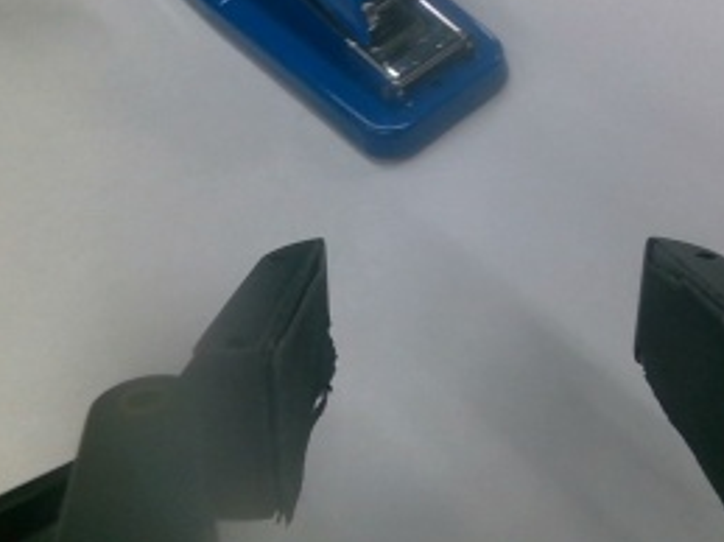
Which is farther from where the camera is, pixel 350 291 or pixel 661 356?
pixel 350 291

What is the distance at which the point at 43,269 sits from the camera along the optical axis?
0.549 ft

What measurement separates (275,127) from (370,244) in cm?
4.8

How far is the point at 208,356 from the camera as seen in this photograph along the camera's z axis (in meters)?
0.071

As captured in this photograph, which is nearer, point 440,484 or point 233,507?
point 233,507

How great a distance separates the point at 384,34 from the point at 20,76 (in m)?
0.121

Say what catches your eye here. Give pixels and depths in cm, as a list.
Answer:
- blue stapler (334, 6): 15.6 cm

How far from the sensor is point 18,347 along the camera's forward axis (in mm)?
158

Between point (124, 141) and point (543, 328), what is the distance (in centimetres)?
12.9

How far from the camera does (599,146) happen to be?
0.153 metres

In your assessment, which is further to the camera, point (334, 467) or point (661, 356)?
point (334, 467)

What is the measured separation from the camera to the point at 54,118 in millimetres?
190

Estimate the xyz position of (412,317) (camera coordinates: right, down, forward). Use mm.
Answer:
(12, 11, 143)

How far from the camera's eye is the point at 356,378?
139mm

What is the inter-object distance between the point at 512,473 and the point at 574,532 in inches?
0.63

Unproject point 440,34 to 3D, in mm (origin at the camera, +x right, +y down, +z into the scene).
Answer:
(21, -64, 159)

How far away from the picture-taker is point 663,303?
8.3cm

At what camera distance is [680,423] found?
8.1 centimetres
